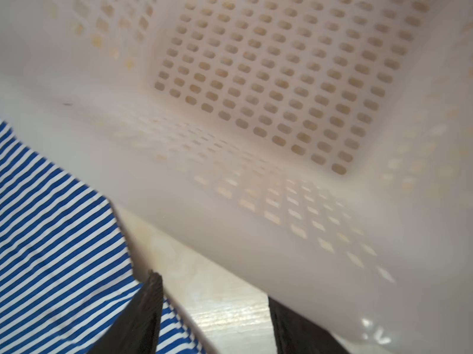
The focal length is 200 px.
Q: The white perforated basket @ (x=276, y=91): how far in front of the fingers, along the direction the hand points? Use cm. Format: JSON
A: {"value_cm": 10.4}
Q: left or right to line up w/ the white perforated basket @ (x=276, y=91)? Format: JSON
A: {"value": "right"}
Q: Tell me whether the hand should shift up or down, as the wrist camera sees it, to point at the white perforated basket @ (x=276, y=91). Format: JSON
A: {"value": "up"}
